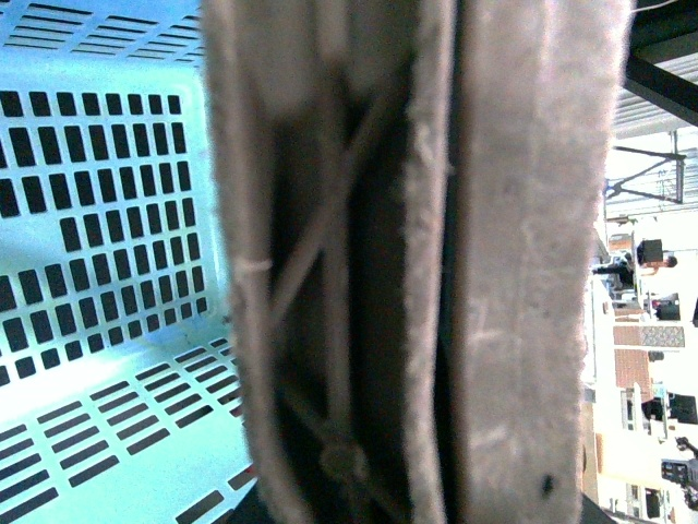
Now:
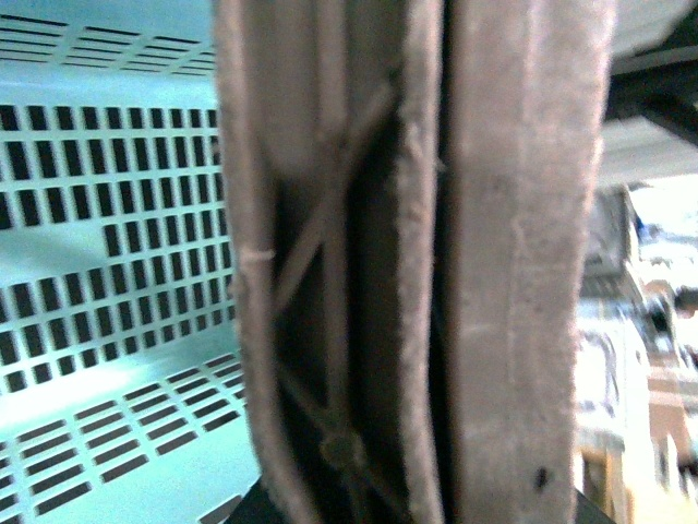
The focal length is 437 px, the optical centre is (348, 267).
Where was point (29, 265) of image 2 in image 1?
out of view
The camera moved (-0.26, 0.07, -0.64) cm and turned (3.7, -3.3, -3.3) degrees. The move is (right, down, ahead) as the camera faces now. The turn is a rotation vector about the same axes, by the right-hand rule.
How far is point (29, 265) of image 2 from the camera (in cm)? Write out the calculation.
In image 1: out of view, so can't triangulate
Depth by eye ≈ 25.9 cm
